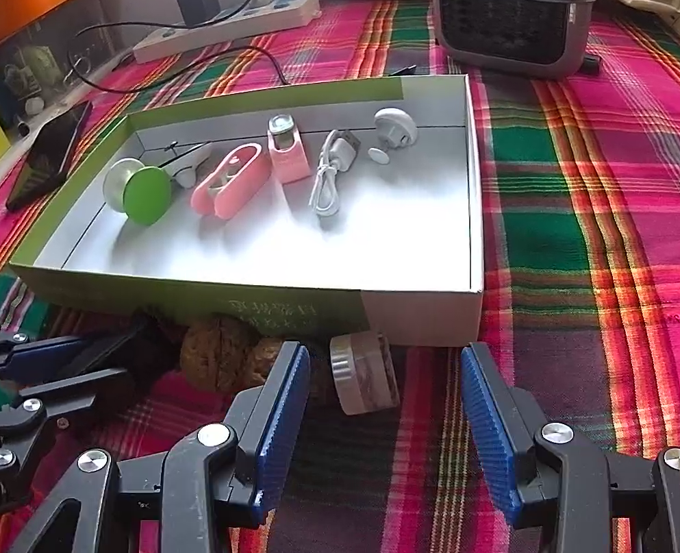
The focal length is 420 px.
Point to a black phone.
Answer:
[52,162]

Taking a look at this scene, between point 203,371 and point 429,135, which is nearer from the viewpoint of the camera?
point 203,371

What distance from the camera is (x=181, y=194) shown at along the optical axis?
0.244 metres

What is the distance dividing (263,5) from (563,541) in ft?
1.811

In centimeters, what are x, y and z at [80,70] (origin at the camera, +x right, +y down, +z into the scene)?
(-42.7, -31.5, 52.4)

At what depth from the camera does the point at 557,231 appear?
173mm

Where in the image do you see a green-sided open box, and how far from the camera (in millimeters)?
(425, 299), 127 millimeters

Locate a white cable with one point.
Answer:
[326,182]

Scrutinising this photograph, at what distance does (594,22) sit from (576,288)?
0.378 m

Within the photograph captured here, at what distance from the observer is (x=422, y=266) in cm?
17.6

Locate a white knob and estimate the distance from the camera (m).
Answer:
(394,131), 0.213 m

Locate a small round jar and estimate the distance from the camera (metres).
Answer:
[363, 371], 0.130 metres

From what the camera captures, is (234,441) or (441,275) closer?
(234,441)

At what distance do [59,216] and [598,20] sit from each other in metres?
0.538

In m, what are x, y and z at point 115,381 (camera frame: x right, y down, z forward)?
(-0.089, 0.042, 0.146)

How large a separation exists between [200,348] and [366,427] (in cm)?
6.5

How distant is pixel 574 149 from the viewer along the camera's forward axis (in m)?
0.205

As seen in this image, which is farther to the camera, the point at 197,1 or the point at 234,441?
the point at 197,1

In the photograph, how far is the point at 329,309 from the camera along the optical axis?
0.141 meters

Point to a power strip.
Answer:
(227,28)

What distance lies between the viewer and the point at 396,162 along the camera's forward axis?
8.68 inches

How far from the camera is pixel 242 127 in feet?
0.857

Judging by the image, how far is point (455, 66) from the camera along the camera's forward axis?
28.9cm
